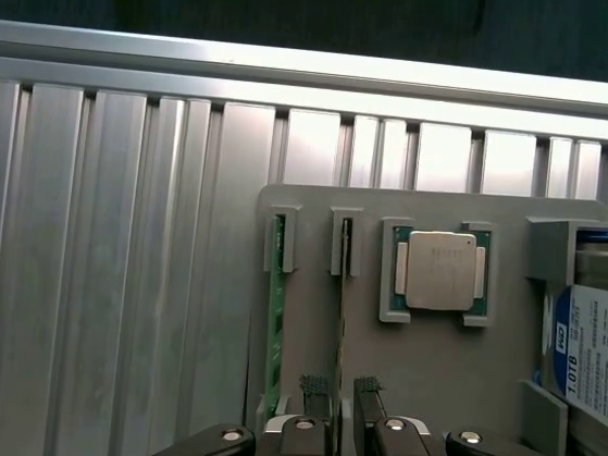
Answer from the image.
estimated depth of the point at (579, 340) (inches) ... 8.0
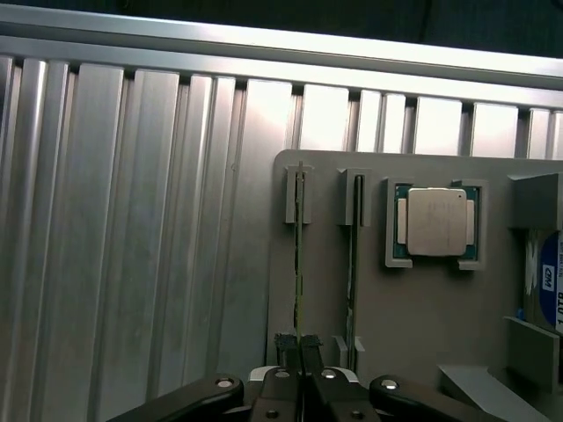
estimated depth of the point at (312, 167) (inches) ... 9.2
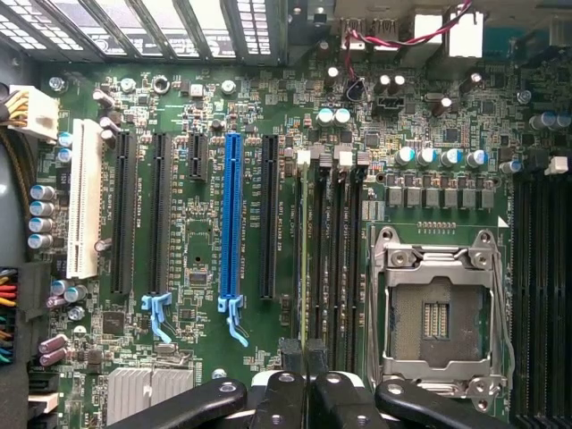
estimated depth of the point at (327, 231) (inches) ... 7.8
